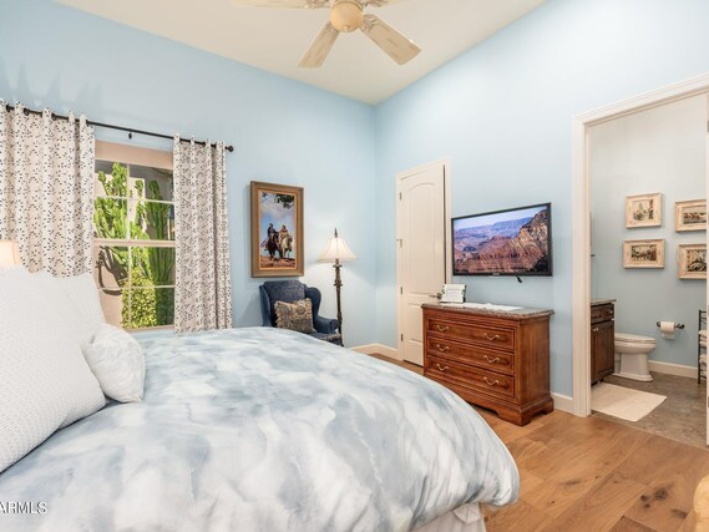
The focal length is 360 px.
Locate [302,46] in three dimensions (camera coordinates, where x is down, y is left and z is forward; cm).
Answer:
(-223, 53, 366)

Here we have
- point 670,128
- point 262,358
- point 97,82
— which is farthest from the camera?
point 670,128

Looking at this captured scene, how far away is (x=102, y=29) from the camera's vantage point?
10.6ft

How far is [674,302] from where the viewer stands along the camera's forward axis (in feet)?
12.7

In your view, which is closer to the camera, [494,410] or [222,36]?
[494,410]

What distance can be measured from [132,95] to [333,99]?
2.28 meters

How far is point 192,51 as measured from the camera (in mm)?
3666

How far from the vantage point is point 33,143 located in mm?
2901

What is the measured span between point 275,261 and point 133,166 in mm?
1645

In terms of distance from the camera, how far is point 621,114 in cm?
263

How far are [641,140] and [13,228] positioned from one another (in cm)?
619

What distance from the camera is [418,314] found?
438cm

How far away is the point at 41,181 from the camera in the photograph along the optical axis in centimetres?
292

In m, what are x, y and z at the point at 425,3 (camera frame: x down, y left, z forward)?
(-2.21, -0.60, 3.02)

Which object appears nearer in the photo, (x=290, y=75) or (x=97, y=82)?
(x=97, y=82)

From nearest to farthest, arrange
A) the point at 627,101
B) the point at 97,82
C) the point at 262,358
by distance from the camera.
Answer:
the point at 262,358 → the point at 627,101 → the point at 97,82

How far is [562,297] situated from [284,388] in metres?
2.61

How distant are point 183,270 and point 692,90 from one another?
13.7 feet

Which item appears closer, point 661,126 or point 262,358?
point 262,358

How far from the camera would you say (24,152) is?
285 cm

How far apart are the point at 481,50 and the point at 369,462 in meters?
3.91

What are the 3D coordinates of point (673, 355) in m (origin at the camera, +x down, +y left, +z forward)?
(0.97, -3.43, 3.86)

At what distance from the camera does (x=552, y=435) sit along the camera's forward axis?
256 cm
